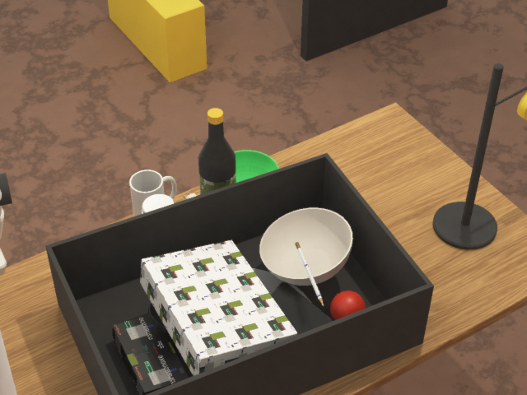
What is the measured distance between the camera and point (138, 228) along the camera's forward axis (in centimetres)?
191.2

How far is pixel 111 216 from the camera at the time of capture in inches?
119.69

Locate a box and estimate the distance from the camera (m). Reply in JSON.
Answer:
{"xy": [212, 304], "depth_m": 1.764}

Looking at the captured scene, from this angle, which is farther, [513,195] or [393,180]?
[513,195]

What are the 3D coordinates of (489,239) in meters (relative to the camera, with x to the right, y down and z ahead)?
(0.475, 0.089, 2.073)

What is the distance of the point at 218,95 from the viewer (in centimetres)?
347.1

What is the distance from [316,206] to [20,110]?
1.631 m

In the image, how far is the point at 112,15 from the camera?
3766 millimetres

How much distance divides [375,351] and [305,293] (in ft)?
0.702

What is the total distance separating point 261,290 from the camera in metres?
1.812

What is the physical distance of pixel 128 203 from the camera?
3.079m

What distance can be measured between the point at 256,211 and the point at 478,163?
0.460 m

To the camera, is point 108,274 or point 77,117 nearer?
point 108,274

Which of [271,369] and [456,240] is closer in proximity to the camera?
[271,369]

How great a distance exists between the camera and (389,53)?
3.651m

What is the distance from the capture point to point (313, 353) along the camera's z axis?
173.9 centimetres

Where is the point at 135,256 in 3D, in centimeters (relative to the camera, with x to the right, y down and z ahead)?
(-25.4, 11.7, 195.9)

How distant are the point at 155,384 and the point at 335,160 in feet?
2.446
